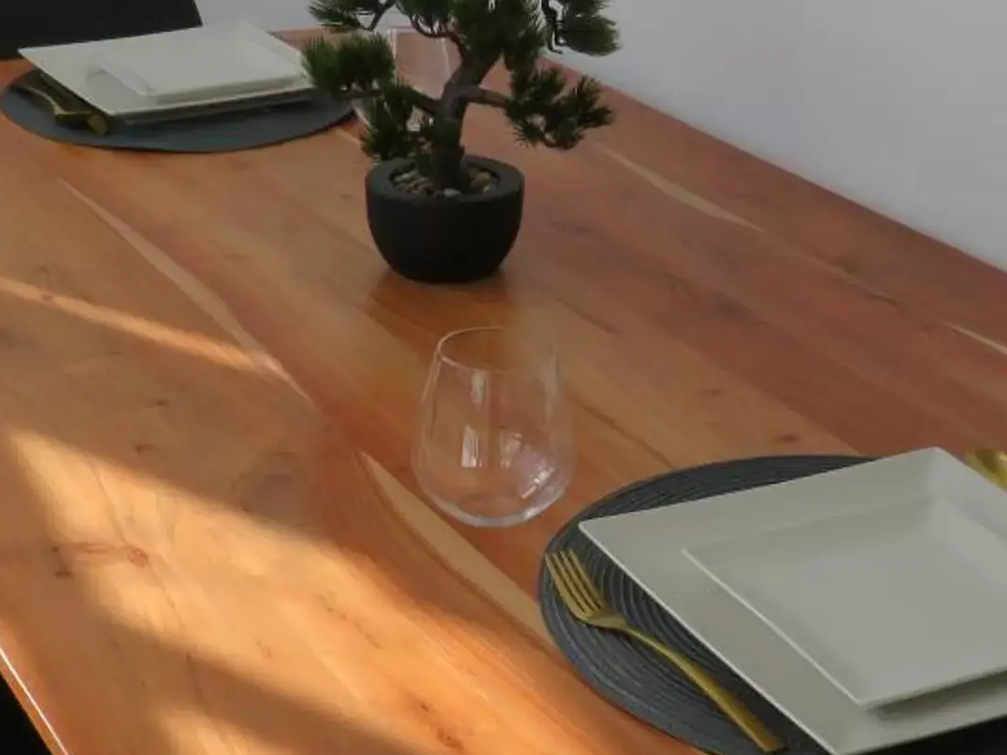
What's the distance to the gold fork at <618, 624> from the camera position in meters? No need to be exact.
Close to 1.5 metres.
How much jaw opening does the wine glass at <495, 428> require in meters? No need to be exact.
That'd be about 0.1 metres.
